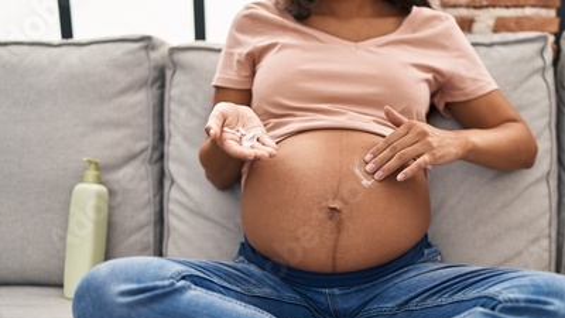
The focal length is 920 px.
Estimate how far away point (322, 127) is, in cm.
143.6
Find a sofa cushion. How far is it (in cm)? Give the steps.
Pixel: (455, 187)
Opposite edges: (167, 167), (554, 170)
Apparent span = √((554 − 167)² + (170 − 167)²) = 387 px
Real span ≈ 65.6 cm
Distance from the camera = focal length × real span ÷ apparent span = 920 × 65.6 ÷ 387 = 155.9 cm
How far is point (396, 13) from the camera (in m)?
1.58
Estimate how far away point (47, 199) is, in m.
1.58
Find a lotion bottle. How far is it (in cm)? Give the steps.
Pixel: (85, 228)
Opposite edges: (72, 297), (96, 161)
Apparent span = √((96 − 72)² + (297 − 161)²) = 138 px
Real span ≈ 23.1 cm
Distance from the camera = focal length × real span ÷ apparent span = 920 × 23.1 ÷ 138 = 154.0 cm
